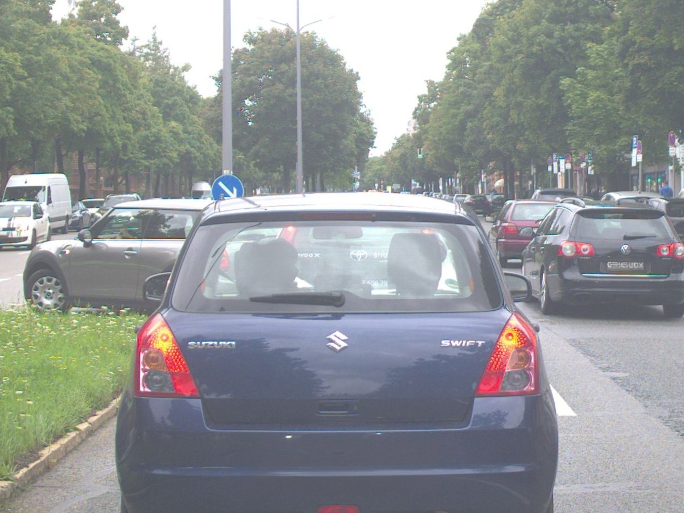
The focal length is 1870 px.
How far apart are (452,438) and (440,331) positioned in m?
0.38

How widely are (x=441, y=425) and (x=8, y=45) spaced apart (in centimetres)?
5936

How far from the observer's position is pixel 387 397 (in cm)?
672

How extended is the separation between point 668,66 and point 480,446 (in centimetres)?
4238

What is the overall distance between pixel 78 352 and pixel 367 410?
7.15m

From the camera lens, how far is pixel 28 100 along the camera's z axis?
79196 mm

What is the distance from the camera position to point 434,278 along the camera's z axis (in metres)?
7.19

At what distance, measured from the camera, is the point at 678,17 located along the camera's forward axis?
42.1m

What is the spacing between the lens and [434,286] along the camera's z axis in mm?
7102

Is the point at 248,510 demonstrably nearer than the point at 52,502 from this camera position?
Yes

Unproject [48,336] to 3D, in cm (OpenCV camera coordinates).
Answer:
(-236, 64, 1517)

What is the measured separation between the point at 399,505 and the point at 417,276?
0.87 metres

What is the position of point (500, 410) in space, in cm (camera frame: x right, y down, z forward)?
(58, 55, 679)

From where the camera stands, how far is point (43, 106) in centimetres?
7879

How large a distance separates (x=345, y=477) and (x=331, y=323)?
21.7 inches

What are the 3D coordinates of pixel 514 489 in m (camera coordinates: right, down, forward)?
(0.62, 0.84, 6.75)

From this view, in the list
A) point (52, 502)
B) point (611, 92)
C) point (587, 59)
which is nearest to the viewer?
point (52, 502)

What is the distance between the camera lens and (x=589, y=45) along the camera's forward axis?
65.3 m

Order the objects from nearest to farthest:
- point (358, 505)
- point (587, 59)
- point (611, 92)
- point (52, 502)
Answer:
point (358, 505), point (52, 502), point (611, 92), point (587, 59)

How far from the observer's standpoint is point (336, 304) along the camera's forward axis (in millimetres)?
7165

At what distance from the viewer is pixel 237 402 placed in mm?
6806

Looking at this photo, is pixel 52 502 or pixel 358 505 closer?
pixel 358 505
